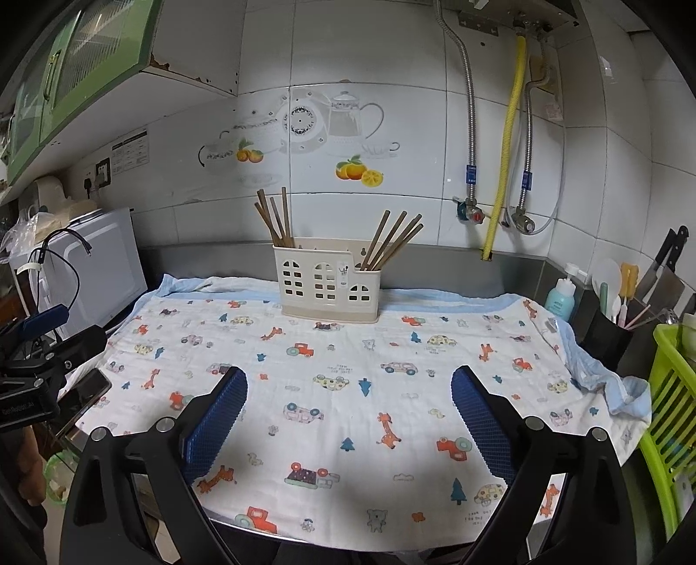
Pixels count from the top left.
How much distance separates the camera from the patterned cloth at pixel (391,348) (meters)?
0.443m
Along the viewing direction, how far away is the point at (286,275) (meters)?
0.491m
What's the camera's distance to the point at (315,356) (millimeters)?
425mm
